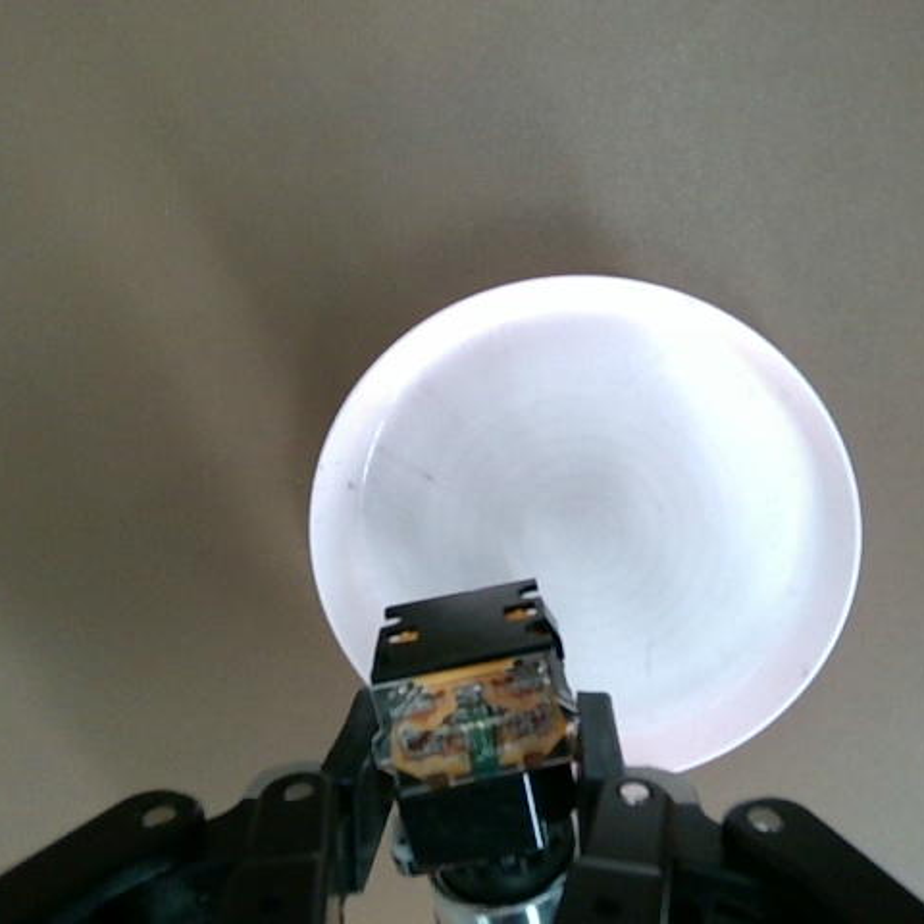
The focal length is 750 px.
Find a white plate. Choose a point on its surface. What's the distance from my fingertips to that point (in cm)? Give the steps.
Where the fingertips would meet: at (490, 736), depth: about 16.4 cm
White plate: at (597, 437), depth: about 25.0 cm
Ahead = object depth - fingertip depth = 25.0 - 16.4 = 8.6 cm
Right of the fingertips: about 3.0 cm
Down from the fingertips: about -6.9 cm
Total distance = sqrt(ahead^2 + right^2 + down^2) = sqrt(8.6^2 + 3.0^2 + (-6.9)^2) = 11.4 cm
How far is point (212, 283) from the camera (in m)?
0.249
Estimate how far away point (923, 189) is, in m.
0.224
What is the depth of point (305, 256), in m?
0.244
